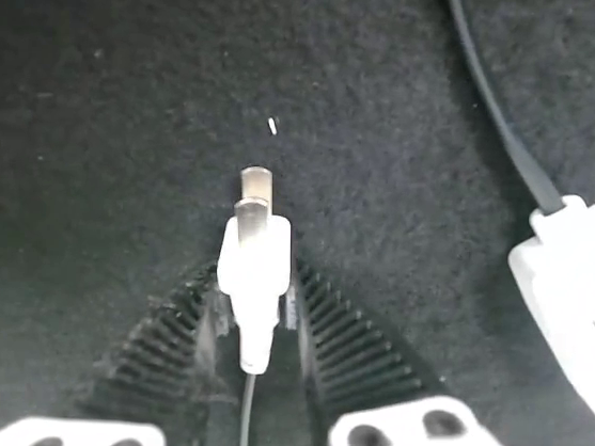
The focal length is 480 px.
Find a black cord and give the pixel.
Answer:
(490, 97)

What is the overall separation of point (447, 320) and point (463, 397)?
2.7 centimetres

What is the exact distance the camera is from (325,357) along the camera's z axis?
0.311 feet

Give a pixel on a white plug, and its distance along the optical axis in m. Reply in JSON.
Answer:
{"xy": [253, 247], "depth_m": 0.108}

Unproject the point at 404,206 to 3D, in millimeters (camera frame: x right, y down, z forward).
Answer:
(25, -4, 115)

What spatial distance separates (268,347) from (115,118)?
0.212ft

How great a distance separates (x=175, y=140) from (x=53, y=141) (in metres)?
0.026

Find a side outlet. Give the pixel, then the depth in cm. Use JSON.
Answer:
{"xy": [586, 320], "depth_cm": 11.2}

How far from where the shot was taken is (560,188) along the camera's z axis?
0.378 ft

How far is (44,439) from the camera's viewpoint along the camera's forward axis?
7.3cm

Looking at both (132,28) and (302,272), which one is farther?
(302,272)

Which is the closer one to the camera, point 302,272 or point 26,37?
point 26,37

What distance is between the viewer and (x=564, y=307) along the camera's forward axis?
0.111 m

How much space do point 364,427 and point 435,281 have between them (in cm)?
5.6

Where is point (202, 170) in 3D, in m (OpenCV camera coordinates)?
(-0.022, -0.012, 0.110)

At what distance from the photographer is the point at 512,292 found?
0.127 metres

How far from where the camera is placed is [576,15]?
99mm

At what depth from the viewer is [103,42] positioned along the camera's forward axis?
97 mm

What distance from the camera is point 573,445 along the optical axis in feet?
0.494

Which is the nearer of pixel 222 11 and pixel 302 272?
pixel 222 11
